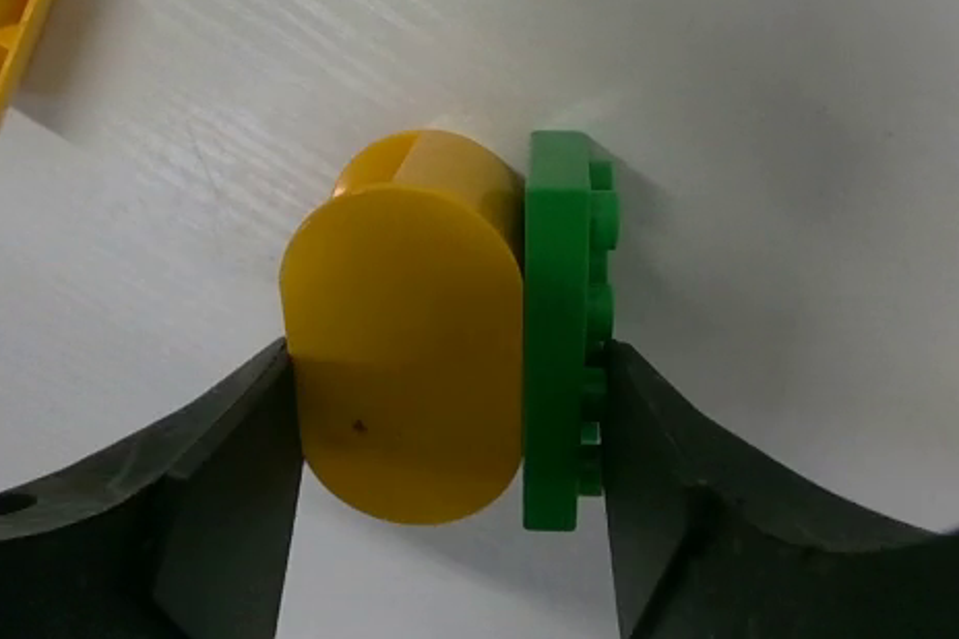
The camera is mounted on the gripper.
**What does the green lego measure lengthwise (cm)? No need to be exact.**
7 centimetres

**3 centimetres of clearance, enough for the green lego? (yes/no)**
Yes

